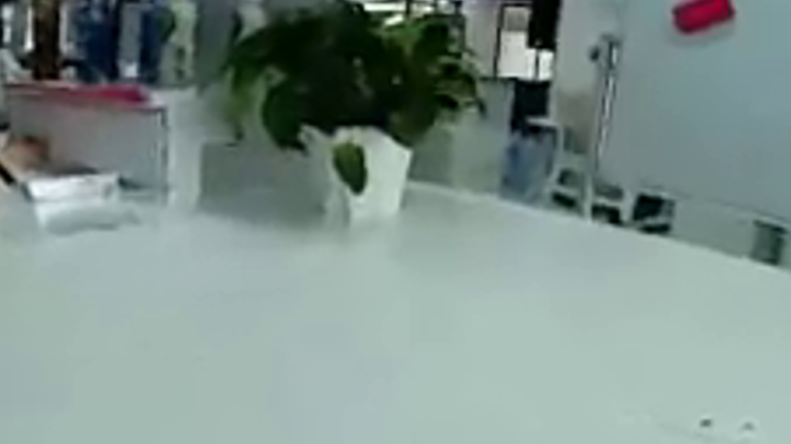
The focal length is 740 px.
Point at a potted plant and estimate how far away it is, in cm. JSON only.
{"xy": [341, 82], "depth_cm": 89.2}
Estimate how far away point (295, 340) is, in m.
0.595
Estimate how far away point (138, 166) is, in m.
1.073
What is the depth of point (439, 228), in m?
1.015
